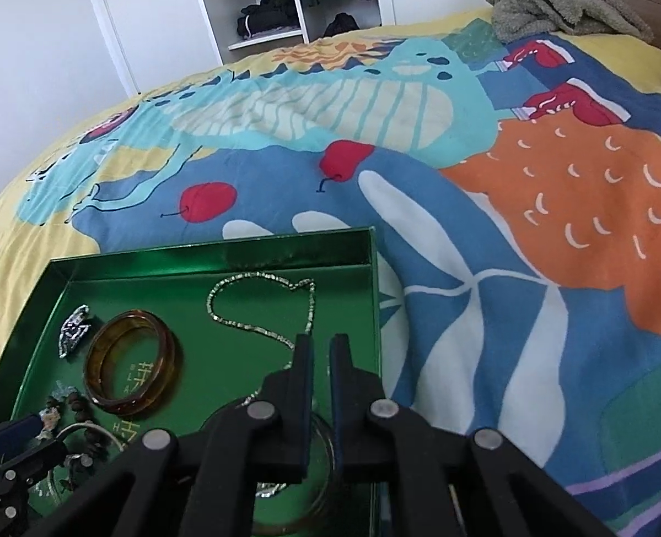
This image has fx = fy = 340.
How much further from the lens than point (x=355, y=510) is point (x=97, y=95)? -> 60.8 in
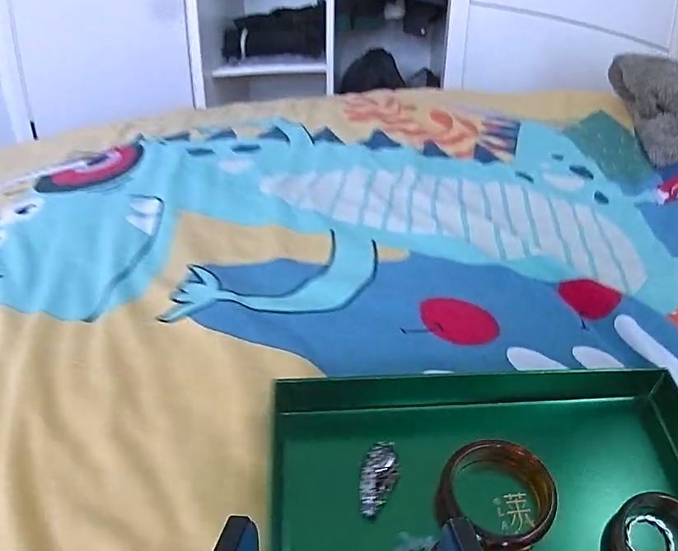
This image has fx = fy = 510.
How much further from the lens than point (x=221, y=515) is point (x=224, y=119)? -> 26.0 in
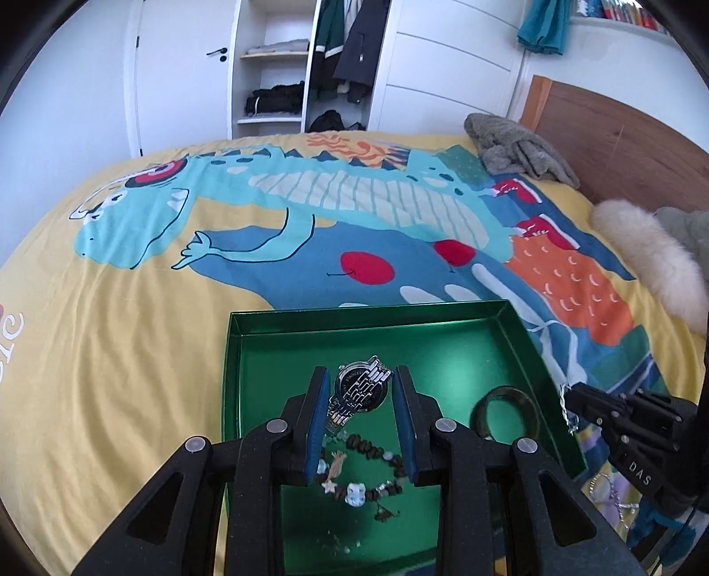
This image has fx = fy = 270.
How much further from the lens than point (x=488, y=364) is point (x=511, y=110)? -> 30.2 in
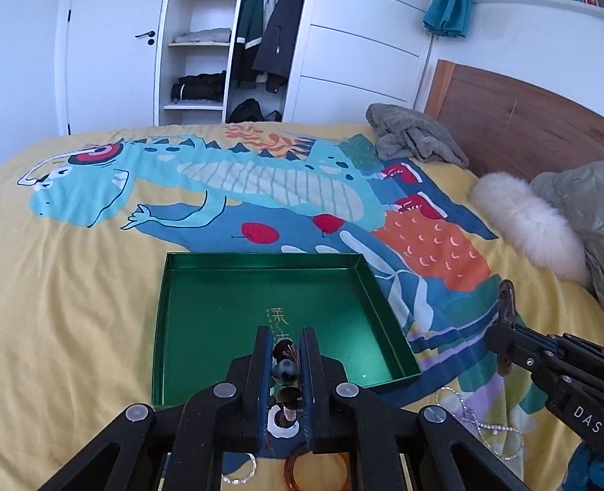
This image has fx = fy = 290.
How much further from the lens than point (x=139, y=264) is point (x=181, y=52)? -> 39.5 in
